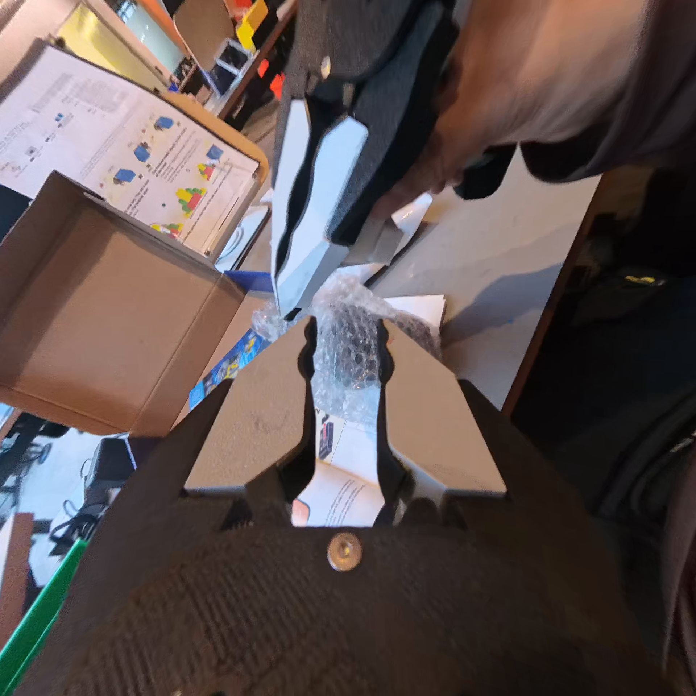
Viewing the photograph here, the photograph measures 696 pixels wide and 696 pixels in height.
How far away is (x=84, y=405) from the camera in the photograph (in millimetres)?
462

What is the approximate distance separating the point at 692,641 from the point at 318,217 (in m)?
0.327

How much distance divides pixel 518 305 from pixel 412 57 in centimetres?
21.4

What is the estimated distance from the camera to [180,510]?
0.059m

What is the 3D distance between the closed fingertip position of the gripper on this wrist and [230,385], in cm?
7.6

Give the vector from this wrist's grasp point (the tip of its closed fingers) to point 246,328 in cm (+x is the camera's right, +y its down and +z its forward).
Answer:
(-17.3, -1.8, 34.8)

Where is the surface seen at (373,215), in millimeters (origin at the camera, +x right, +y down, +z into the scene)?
(12, -61, 134)

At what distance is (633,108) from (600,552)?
0.518ft

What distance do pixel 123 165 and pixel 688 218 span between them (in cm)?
105.8

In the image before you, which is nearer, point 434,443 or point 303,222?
point 434,443

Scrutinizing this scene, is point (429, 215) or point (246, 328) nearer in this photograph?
point (429, 215)

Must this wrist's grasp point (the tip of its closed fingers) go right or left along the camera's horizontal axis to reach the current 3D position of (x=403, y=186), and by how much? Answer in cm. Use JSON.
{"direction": "right", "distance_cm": 2.4}

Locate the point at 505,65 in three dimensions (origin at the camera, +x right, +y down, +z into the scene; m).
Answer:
(0.057, -0.102, 0.105)

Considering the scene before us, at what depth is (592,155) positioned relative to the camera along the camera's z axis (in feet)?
0.474

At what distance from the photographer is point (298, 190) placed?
142mm

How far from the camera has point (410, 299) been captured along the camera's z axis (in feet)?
1.045

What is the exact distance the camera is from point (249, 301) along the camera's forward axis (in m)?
0.534

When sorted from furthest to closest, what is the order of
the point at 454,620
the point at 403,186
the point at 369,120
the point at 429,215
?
the point at 429,215
the point at 403,186
the point at 369,120
the point at 454,620

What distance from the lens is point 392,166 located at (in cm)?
10.1

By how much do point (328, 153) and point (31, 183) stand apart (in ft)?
2.260

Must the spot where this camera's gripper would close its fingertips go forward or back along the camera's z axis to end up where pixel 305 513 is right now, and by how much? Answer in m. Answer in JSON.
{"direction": "forward", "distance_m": 0.097}

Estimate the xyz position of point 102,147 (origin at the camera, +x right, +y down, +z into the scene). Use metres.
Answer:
(-0.443, -0.361, 0.526)

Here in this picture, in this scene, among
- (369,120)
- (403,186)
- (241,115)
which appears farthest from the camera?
(241,115)

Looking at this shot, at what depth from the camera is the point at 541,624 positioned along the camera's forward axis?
0.042 meters

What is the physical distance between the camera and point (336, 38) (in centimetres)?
10.4

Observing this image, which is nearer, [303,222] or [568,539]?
[568,539]

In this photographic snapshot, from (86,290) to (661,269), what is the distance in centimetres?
115.0
